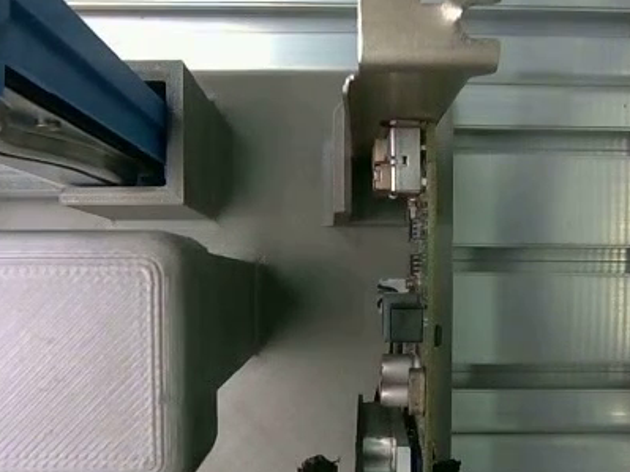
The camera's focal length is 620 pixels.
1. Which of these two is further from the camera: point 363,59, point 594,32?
point 594,32
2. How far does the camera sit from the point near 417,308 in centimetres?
13.1 cm
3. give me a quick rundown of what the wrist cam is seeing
A circuit board with a metal bracket is seen edge-on, standing upright right of centre on a grey surface. To the left there's a rounded grey block at the bottom and a grey open holder with a blue item in it at the top. Ridged metal rails or extrusions run along the right side and top.
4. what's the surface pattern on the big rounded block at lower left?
Its top has fine diagonal lines inside a ridged border.
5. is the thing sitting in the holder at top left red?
No, it's blue.
